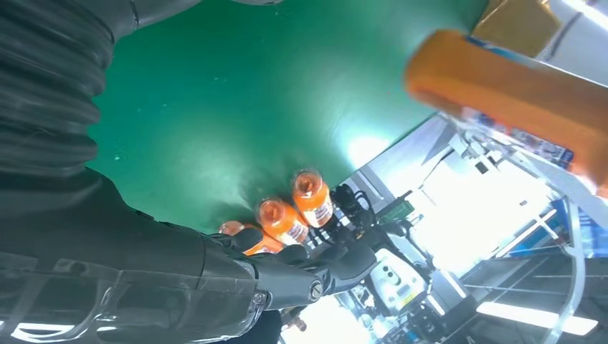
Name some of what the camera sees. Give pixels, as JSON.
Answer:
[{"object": "held bottle", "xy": [516, 93]}]

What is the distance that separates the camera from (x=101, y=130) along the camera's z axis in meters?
0.266
